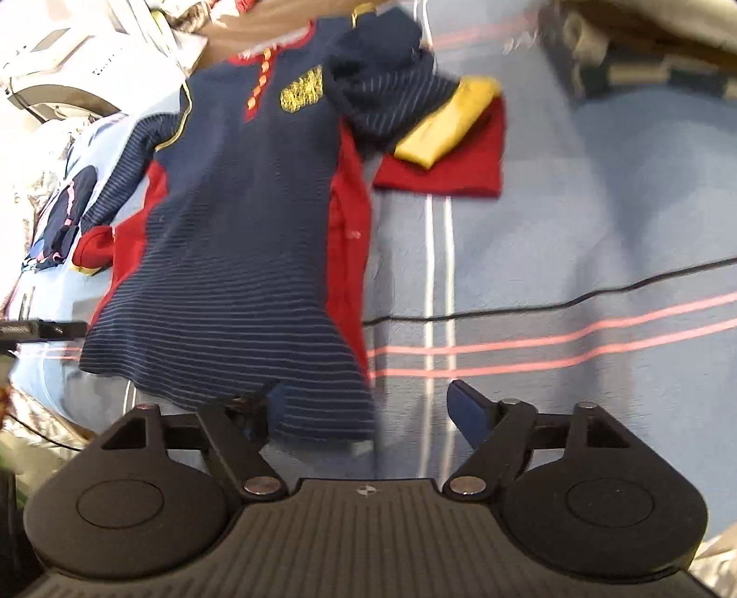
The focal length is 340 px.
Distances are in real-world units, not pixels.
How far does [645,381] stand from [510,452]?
123 millimetres

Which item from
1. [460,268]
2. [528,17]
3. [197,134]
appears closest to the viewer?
[460,268]

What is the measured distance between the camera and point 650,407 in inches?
4.83

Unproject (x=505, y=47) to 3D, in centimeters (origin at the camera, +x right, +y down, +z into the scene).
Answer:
(14.2, -26.0, 26.9)

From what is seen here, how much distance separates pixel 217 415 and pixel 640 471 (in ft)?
0.33

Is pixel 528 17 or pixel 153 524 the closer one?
pixel 153 524

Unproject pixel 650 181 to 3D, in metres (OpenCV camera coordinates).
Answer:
(0.176, -0.073, 0.154)

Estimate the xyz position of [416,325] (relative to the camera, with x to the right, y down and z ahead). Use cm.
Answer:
(2.7, 1.5, 19.6)

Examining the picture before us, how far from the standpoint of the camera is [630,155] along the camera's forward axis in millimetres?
167

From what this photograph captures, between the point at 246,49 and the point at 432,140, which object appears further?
the point at 246,49

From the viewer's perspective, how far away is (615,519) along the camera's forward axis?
0.04 m

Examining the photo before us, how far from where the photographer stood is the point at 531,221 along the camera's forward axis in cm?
19.1

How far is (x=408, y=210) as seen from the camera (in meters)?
0.23

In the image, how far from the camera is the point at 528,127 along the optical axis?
220 millimetres

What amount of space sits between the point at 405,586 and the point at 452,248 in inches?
7.51

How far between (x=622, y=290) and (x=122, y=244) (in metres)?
0.51

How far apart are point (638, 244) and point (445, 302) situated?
0.396ft

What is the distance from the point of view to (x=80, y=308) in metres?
0.38

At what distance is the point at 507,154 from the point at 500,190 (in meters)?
0.04

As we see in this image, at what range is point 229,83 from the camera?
0.38 m

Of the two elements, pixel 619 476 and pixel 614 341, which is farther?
pixel 614 341

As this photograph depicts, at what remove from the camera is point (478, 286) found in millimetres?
191

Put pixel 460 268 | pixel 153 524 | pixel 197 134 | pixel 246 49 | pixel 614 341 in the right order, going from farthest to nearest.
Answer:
pixel 246 49
pixel 197 134
pixel 460 268
pixel 614 341
pixel 153 524
